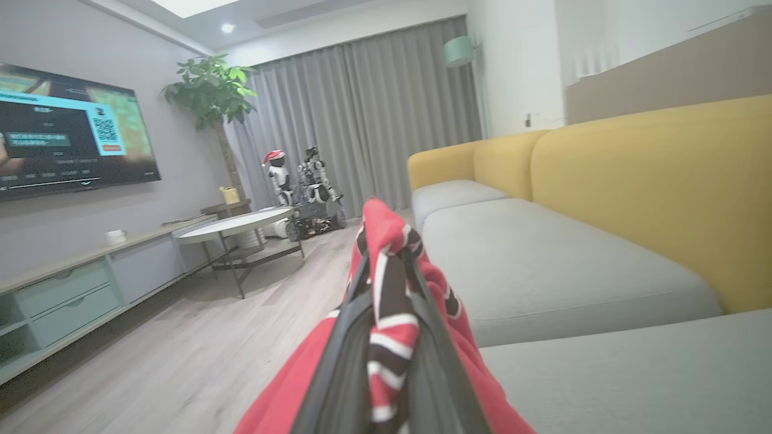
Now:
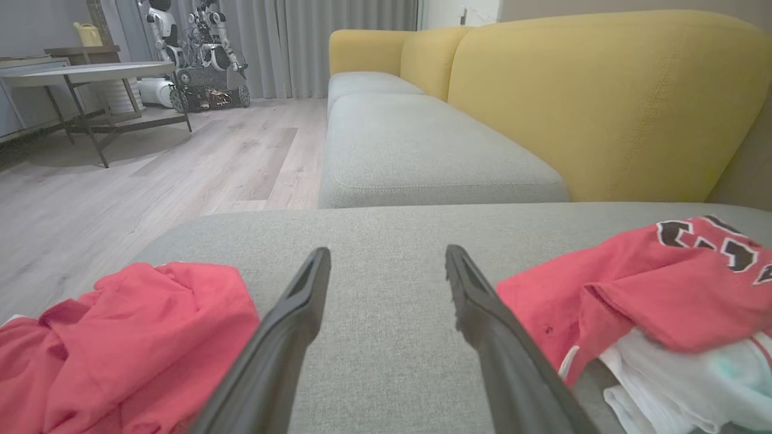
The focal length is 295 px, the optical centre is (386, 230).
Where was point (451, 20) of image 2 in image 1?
[516, 124]
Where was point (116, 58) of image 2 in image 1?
[248, 208]
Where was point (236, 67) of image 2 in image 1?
[334, 198]
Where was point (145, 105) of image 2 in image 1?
[266, 238]
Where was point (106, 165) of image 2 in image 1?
[243, 296]
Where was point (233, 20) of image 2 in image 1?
[329, 161]
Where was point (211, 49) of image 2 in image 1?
[315, 188]
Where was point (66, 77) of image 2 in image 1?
[220, 233]
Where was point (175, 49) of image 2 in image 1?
[288, 193]
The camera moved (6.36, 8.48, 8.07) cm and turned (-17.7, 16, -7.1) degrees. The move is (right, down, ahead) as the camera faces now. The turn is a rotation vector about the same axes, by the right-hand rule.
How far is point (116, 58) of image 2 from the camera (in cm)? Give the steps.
Match in image 1: (248, 208)
Lens distortion: too large to triangulate
Depth by eye ≈ 219.5 cm
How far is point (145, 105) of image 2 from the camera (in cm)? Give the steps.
Match in image 1: (266, 238)
Lens distortion: too large to triangulate
Depth by eye ≈ 277.1 cm
